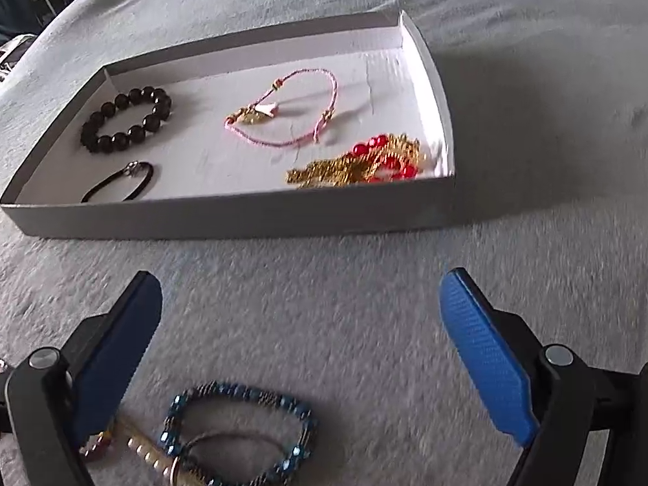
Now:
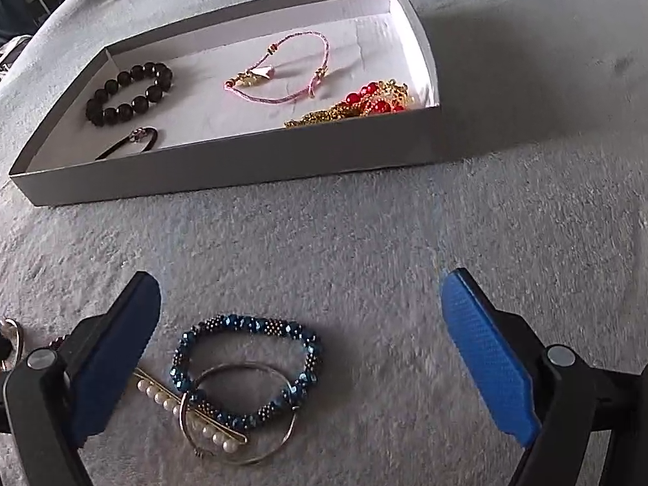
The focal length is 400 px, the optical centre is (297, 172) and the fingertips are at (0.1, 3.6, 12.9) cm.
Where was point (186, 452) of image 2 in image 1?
out of view
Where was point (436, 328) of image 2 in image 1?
[434, 408]
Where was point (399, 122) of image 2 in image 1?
[408, 188]
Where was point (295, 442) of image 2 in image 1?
out of view
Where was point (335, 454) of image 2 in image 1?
out of view
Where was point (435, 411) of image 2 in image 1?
out of view
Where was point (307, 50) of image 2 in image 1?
[314, 87]
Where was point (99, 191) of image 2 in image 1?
[90, 230]
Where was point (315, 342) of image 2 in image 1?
[310, 417]
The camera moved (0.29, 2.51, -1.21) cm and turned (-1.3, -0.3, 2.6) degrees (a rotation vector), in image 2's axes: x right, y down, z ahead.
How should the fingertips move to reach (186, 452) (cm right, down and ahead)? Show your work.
Match in image 1: out of view, so can't triangulate
Estimated depth ≈ 13.0 cm
Right of the camera ≈ -4.5 cm
Down from the camera ≈ 11.5 cm
Offset = (right, down, depth) − fingertips = (-4.5, 11.5, 13.0) − (0.1, 3.6, 12.9) = (-4.6, 7.9, 0.1) cm
Would the fingertips close on that exact spot? no
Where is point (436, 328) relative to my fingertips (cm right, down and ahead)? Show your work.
Match in image 1: (434, 408)
Lens distortion: too large to triangulate
Estimated depth ≈ 14.6 cm
Right of the camera ≈ 5.7 cm
Down from the camera ≈ 6.3 cm
Offset = (right, down, depth) − fingertips = (5.7, 6.3, 14.6) − (0.1, 3.6, 12.9) = (5.6, 2.7, 1.7) cm
Would the fingertips close on that exact spot? no
